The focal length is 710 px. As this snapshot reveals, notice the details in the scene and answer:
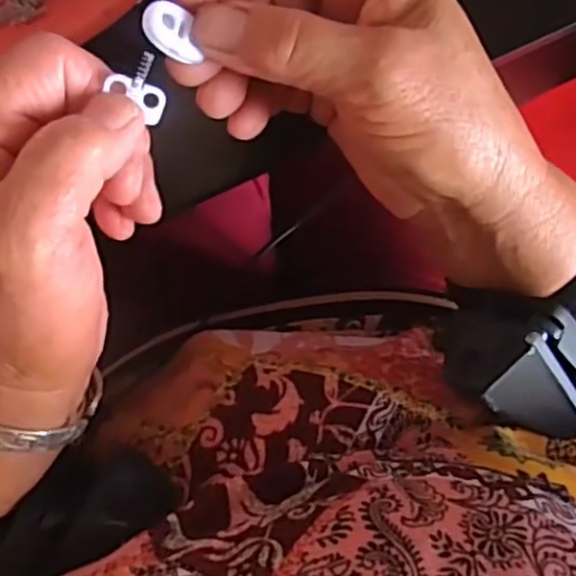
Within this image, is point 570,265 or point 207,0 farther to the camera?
point 570,265

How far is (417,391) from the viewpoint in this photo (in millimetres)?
288

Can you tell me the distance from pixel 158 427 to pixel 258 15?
17.3 cm

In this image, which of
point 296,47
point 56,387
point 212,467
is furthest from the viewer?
point 212,467

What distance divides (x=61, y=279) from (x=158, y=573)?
0.091m

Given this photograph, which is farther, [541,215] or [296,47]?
[541,215]

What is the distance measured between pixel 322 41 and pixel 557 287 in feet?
0.394

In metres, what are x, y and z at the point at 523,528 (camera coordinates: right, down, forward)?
(0.068, 0.069, 0.206)

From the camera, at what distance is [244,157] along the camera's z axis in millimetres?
303

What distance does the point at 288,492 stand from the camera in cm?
25.9

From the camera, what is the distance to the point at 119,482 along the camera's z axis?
0.249m

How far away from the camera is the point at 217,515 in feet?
0.818

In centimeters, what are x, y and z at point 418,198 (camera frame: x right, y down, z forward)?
(4.5, -3.1, 24.2)

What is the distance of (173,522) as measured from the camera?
0.241 meters

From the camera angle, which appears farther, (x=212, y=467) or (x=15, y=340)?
(x=212, y=467)

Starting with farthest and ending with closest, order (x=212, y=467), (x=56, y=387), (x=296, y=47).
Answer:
(x=212, y=467), (x=56, y=387), (x=296, y=47)

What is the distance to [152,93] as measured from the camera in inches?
8.58

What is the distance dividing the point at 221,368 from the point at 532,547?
156 mm

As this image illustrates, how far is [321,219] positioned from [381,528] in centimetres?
27.5

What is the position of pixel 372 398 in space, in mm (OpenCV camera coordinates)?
(34, 43, 284)

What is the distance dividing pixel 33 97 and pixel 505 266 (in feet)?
0.533

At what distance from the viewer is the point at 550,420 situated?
26.3 cm

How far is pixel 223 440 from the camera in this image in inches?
11.28
